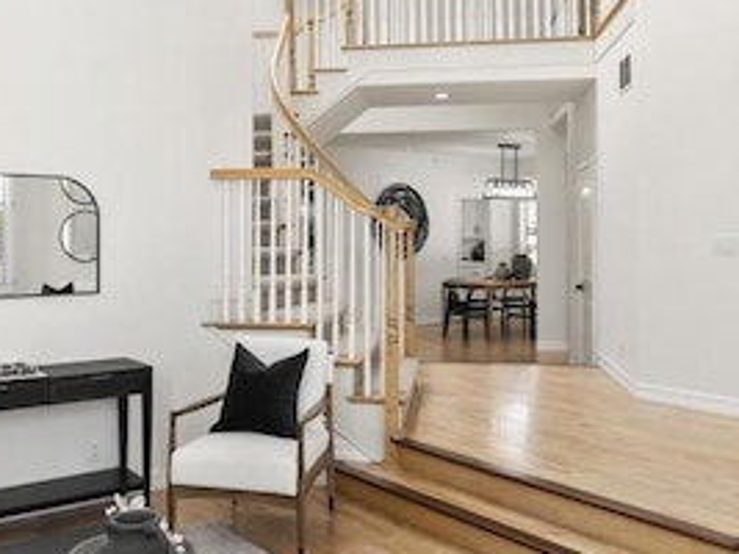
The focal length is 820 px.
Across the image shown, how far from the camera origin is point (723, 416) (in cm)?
510

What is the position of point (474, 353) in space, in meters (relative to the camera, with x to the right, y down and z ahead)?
(1.09, 0.79, 8.79)

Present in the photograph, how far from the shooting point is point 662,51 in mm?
5330

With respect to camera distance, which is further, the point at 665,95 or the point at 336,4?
the point at 336,4

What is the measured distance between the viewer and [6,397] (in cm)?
384

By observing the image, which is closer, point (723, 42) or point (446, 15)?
point (723, 42)

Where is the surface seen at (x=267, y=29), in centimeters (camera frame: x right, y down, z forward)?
(-112, -267, 859)

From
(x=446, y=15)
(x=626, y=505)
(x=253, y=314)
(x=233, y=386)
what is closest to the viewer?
(x=626, y=505)

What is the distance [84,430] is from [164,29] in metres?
2.37

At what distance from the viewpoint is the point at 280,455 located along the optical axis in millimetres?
3796

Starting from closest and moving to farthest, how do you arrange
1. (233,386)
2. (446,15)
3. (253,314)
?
(233,386)
(253,314)
(446,15)

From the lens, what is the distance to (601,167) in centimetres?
660

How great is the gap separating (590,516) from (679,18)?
3252 mm

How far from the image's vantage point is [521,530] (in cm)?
367

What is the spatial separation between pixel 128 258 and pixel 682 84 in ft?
11.8

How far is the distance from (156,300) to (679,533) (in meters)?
2.96

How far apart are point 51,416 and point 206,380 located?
94 cm

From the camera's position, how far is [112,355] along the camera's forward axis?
4575mm

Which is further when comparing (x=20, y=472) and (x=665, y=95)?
(x=665, y=95)

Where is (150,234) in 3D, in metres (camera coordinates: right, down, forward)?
(-1.29, -0.26, 4.69)

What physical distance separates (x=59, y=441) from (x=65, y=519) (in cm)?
43

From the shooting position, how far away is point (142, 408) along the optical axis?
4.38 metres

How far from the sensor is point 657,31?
17.6 ft
